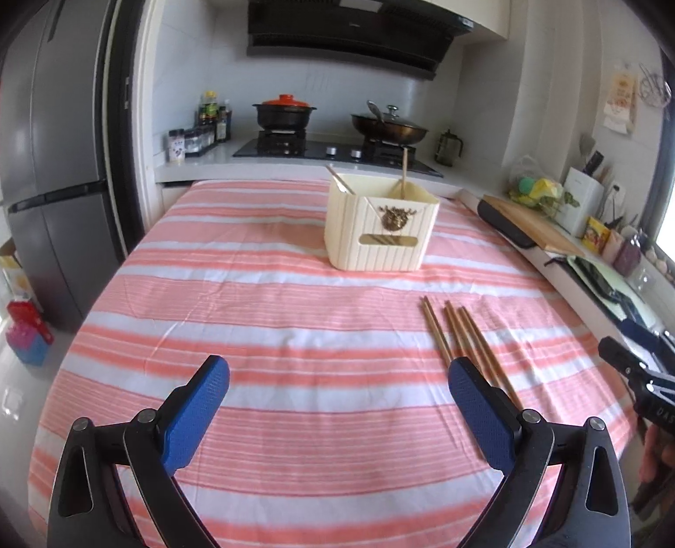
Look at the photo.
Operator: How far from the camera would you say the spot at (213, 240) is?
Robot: Roughly 45 cm.
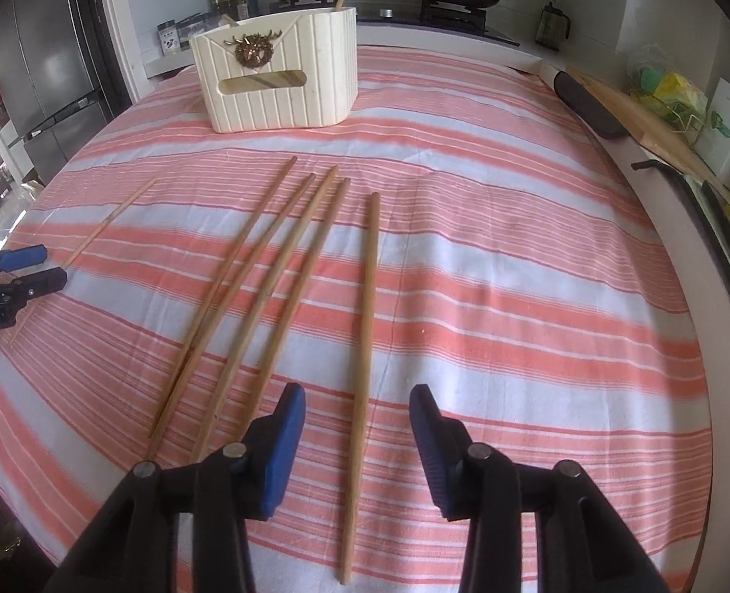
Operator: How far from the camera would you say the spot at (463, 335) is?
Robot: Roughly 16 cm.
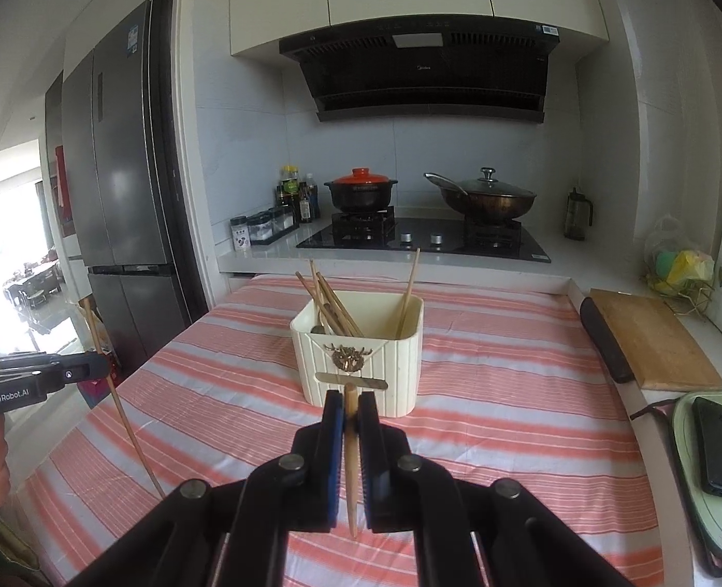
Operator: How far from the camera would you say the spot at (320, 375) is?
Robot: Roughly 40 cm.
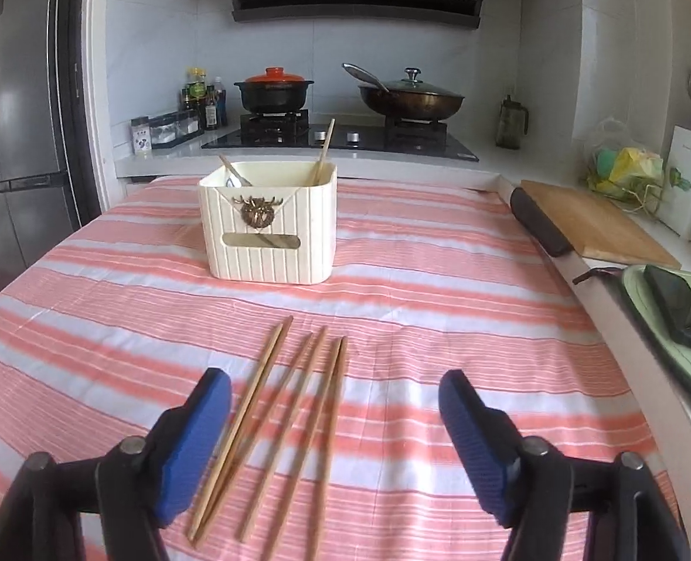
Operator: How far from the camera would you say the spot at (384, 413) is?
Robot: Roughly 28 cm.
